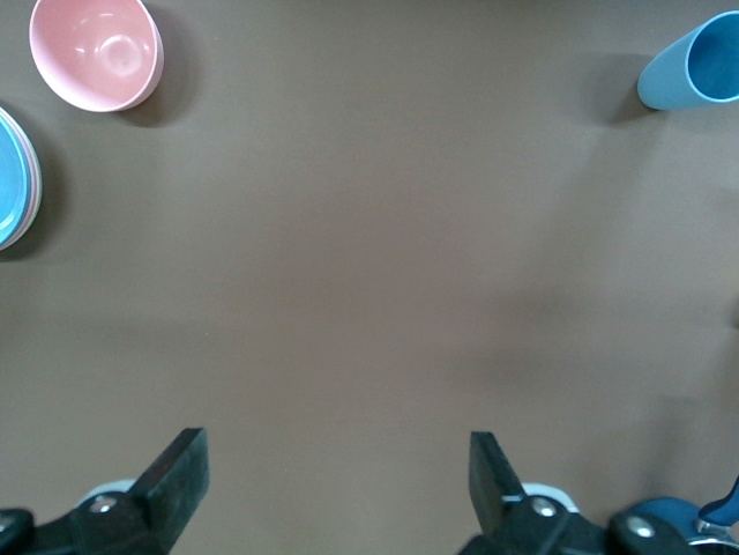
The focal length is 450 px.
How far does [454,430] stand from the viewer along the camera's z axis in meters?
0.599

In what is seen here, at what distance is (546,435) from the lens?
1.956ft

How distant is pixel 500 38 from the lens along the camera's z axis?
0.508m

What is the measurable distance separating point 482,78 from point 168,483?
0.524 m

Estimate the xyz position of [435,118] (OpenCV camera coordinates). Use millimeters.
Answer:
(75, -190, 526)

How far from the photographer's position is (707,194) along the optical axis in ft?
1.750

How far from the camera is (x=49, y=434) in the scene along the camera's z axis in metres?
0.617

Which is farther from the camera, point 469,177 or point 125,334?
point 125,334

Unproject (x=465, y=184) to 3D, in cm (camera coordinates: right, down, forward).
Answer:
(11.3, -11.4, 53.9)

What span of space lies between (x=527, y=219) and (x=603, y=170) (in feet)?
0.345

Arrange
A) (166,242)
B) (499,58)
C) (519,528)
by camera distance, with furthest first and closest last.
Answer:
(166,242)
(499,58)
(519,528)

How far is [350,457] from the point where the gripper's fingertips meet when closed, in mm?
483

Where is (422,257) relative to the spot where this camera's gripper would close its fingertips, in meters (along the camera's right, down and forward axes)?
(0.072, -0.087, 0.393)

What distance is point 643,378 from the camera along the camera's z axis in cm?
57.8

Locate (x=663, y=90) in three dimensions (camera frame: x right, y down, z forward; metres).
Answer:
(0.309, -0.200, 0.469)

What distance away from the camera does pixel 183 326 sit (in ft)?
1.911

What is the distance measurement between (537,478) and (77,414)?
2.095 ft

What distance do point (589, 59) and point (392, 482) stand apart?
1.930 feet

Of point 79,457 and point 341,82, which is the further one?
point 79,457

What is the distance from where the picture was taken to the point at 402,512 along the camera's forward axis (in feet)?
2.048

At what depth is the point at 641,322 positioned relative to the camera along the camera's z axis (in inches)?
22.22

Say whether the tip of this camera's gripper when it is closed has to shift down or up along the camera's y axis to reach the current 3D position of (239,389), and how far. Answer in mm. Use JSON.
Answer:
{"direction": "down", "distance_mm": 87}

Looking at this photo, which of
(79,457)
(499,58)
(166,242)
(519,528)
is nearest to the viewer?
(519,528)

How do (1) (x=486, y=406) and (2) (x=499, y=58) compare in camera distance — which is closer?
(2) (x=499, y=58)

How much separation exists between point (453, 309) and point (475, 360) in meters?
0.074

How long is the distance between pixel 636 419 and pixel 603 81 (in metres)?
0.430

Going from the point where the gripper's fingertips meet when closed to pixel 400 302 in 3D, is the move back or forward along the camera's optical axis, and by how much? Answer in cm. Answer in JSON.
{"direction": "forward", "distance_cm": 40.4}
